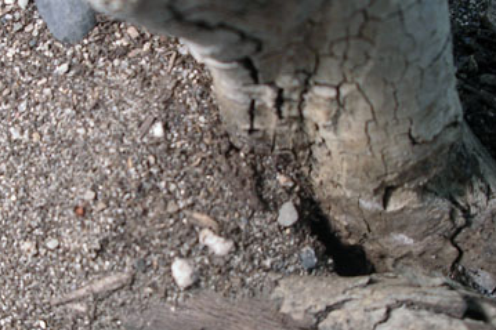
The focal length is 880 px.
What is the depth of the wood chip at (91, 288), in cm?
25.2
